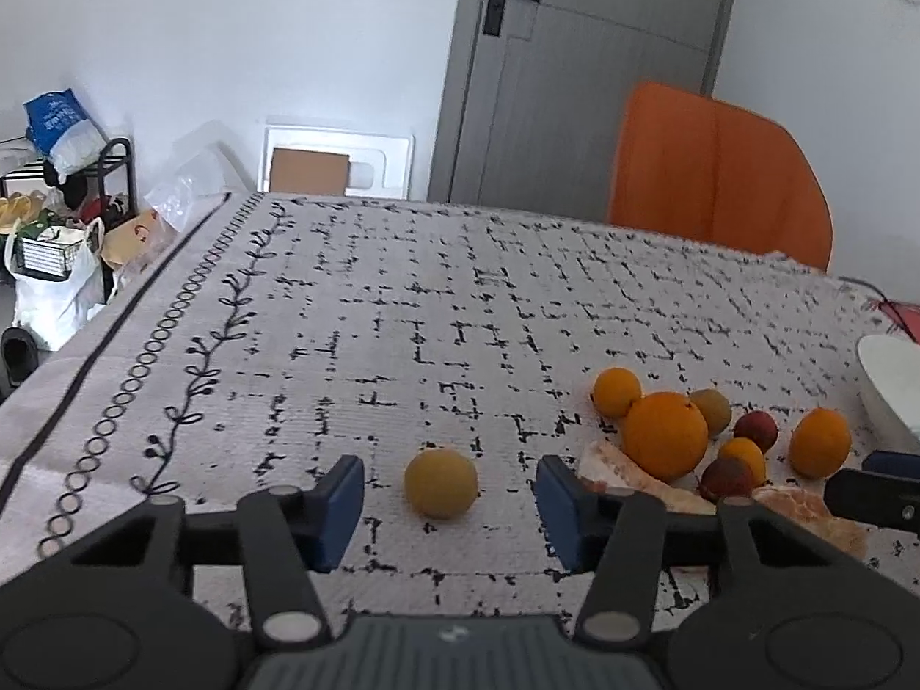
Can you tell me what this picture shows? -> A dark robotic gripper reaches toward a yellowish-brown round fruit on a cloth-covered table, with more round fruits grouped to the right and a chair, a door and some bags in the background.
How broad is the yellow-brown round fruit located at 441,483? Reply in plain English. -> 0.028 meters wide.
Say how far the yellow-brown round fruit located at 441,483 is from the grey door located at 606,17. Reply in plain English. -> Just about 1.708 meters.
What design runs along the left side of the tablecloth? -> It has a dark stripe, a chain of small loops and a leafy vine.
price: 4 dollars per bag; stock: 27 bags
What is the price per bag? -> The price is 4 dollars per bag.
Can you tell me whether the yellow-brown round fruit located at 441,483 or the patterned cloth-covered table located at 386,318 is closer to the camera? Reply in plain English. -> The yellow-brown round fruit is the nearer one.
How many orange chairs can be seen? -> There is one orange chair.
